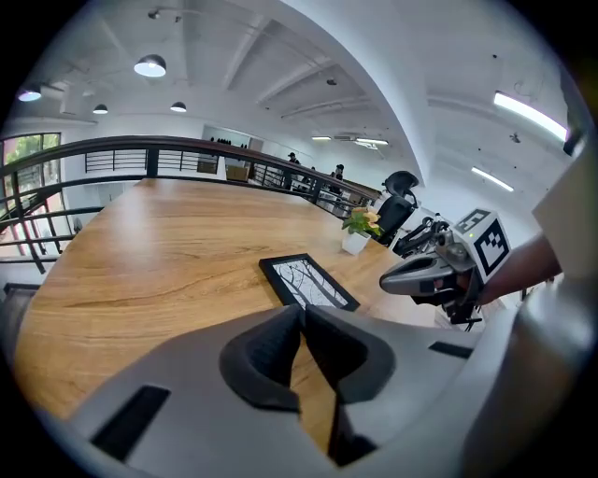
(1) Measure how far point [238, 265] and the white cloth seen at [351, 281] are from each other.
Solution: I don't see any white cloth in this image.
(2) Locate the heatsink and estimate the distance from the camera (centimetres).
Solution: I don't see a heatsink.
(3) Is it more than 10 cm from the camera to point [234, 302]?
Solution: Yes
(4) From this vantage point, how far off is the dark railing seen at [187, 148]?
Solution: The depth is 58.3 cm.
